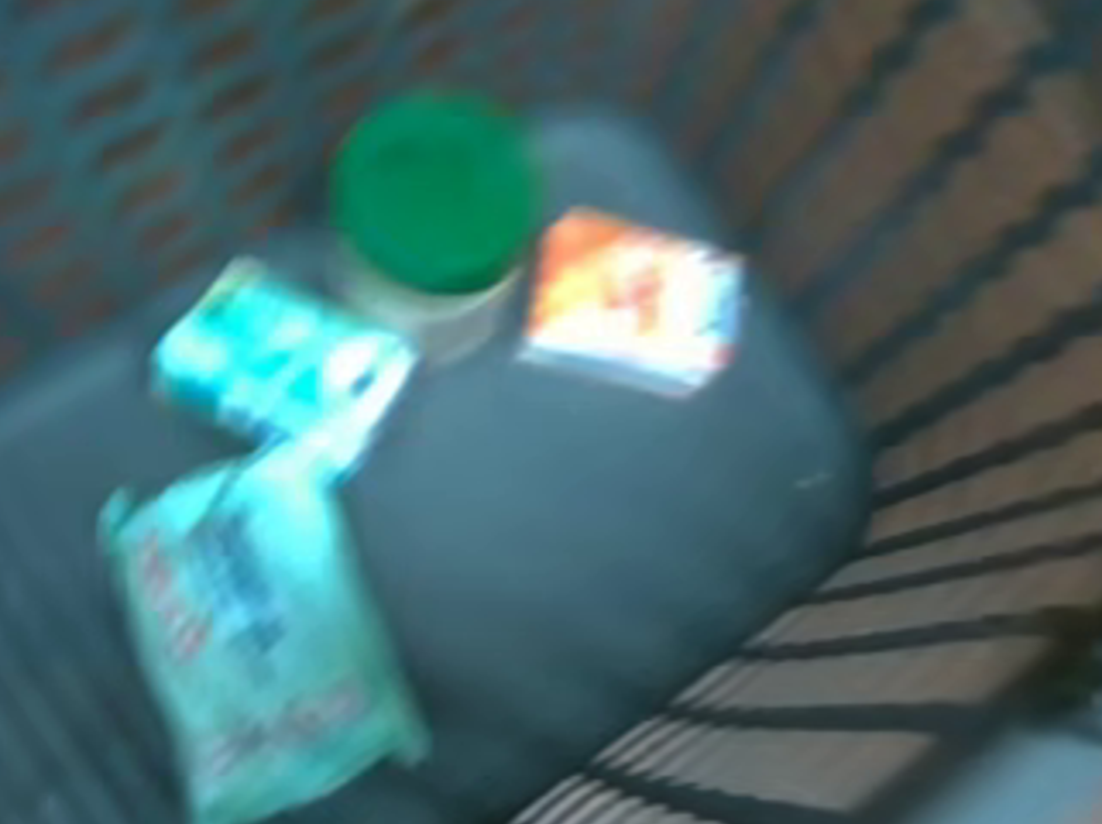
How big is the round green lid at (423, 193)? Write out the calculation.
Actual size ≈ 6.5 cm
Endpoints: (334, 193), (537, 193)
Size in the image = 537 - 334 = 203 px
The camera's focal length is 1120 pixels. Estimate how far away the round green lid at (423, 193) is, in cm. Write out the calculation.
Depth = focal length × actual size / size in the image = 1120 × 6.5 / 203 = 35.9 cm
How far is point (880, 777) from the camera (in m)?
0.222
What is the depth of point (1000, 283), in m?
0.369
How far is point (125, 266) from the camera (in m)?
0.378
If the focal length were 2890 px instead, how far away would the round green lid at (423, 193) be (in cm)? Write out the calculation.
Depth = focal length × actual size / size in the image = 2890 × 6.5 / 203 = 92.5 cm
